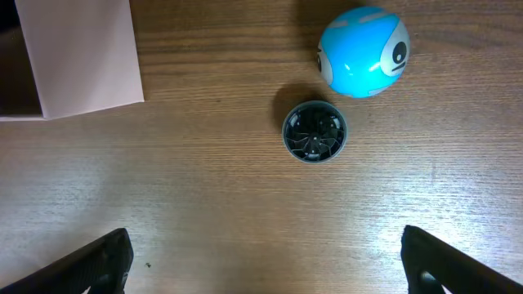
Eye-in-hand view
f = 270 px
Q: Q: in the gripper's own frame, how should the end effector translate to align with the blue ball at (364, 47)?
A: 6.4 cm right; 5.9 cm up
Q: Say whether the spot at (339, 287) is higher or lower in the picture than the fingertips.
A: lower
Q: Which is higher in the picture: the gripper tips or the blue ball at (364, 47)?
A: the blue ball at (364, 47)
